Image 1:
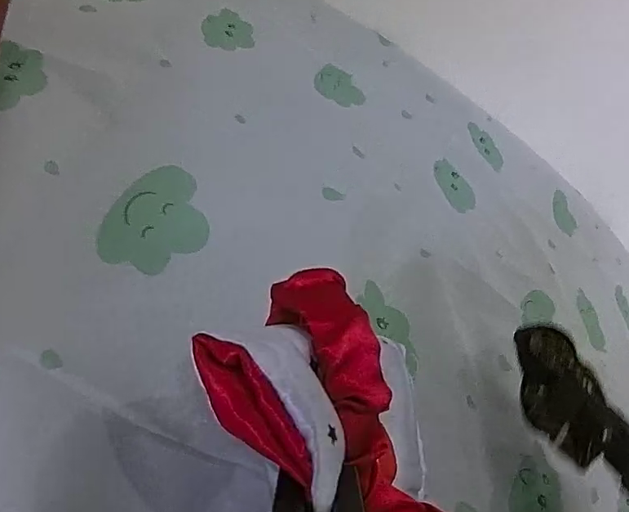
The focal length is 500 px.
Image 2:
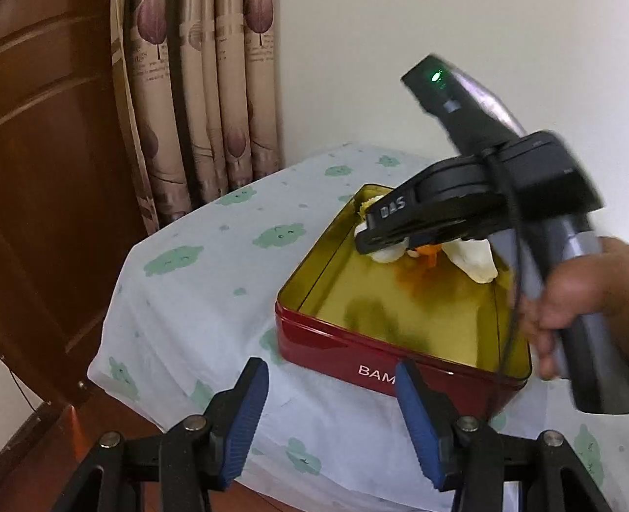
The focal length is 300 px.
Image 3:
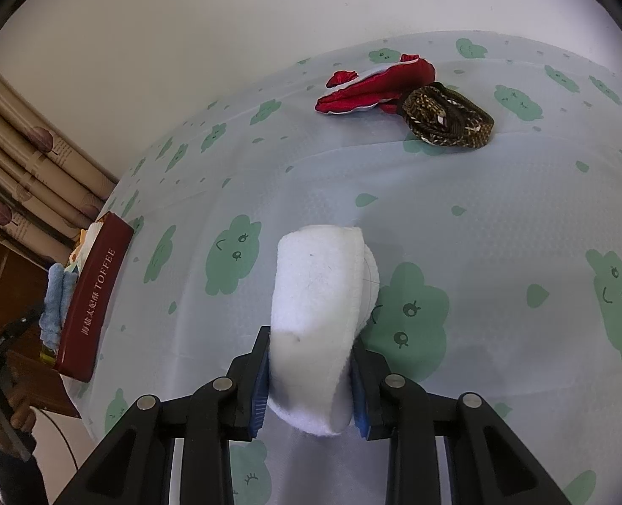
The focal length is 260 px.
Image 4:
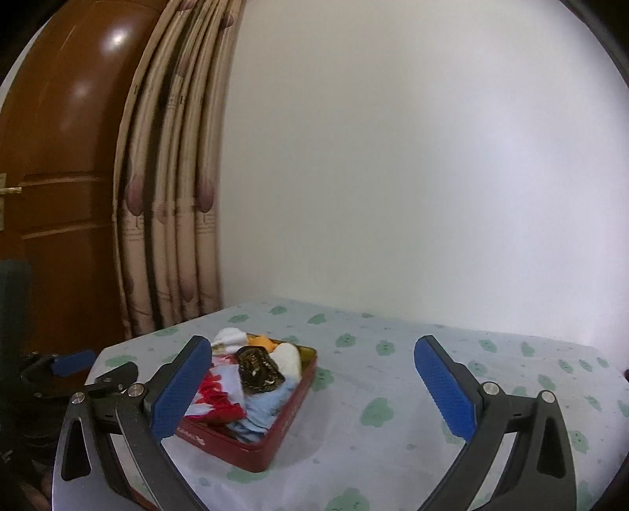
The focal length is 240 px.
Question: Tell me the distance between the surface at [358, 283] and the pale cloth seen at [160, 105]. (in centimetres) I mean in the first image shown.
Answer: 14 cm

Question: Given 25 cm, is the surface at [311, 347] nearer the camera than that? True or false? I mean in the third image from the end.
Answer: true

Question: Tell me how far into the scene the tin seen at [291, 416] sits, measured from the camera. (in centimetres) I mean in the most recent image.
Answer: 27 cm

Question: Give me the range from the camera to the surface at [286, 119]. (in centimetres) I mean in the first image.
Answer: 31 cm

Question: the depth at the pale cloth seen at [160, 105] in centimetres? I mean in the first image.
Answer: 26 cm

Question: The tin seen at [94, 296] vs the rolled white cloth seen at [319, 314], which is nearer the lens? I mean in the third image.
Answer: the rolled white cloth

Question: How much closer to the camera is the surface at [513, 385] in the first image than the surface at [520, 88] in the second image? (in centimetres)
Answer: 15 cm

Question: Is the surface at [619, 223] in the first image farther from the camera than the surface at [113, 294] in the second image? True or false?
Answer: true

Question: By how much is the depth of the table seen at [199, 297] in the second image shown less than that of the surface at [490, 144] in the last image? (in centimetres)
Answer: 18 cm

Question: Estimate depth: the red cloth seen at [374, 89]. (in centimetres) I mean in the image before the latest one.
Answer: 19 cm

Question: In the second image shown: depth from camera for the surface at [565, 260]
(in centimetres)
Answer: 10 cm

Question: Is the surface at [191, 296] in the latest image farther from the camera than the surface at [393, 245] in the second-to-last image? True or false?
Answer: true

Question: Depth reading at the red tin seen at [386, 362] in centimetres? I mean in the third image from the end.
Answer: 17 cm

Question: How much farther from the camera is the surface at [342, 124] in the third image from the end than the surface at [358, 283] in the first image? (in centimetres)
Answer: 46 cm

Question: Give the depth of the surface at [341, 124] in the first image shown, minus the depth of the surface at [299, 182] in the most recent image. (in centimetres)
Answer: -37 cm

